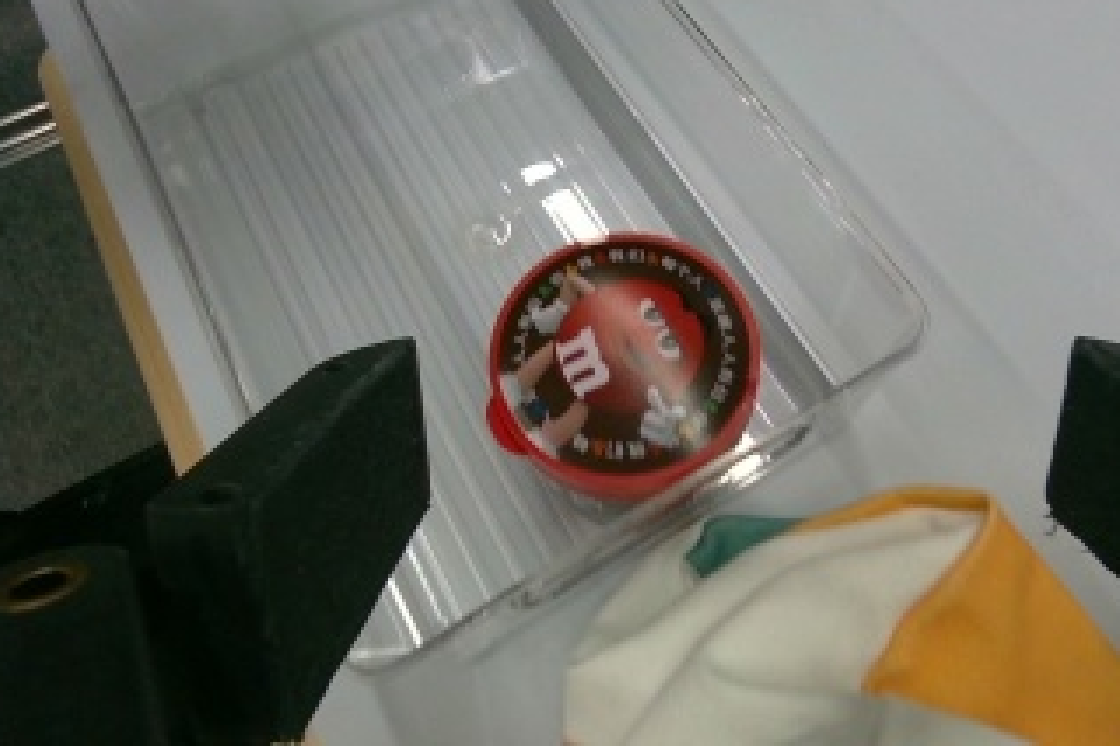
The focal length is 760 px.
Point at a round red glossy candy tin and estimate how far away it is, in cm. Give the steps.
Location: (628, 351)
Opposite edges: (491, 367), (757, 367)
Size in the image = 757 - 491 = 266 px
True size: about 6.2 cm
Distance from the camera = focal length * true size / size in the image = 760 * 6.2 / 266 = 17.7 cm
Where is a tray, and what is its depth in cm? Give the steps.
Location: (432, 96)
Opposite edges: (208, 307), (743, 80)
Size in the image = sqrt((743 - 208)^2 + (307 - 80)^2) = 581 px
True size: about 21.9 cm
Distance from the camera = focal length * true size / size in the image = 760 * 21.9 / 581 = 28.6 cm
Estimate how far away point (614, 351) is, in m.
0.18
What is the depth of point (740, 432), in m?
0.17
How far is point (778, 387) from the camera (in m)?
0.26
